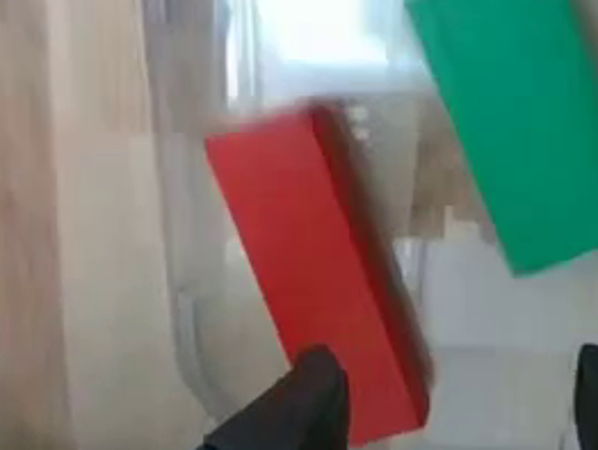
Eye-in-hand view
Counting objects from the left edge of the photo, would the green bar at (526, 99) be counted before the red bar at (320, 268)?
no
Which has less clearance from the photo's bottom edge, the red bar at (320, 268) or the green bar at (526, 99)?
the red bar
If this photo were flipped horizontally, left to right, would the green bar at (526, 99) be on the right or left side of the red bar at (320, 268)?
left
